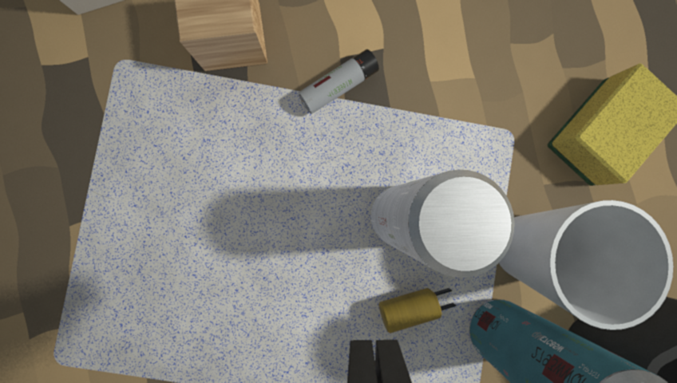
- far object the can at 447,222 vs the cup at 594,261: the cup
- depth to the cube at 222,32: 23.8 cm
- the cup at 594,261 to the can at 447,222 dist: 18.0 cm
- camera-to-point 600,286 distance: 24.4 cm
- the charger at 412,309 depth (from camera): 26.3 cm
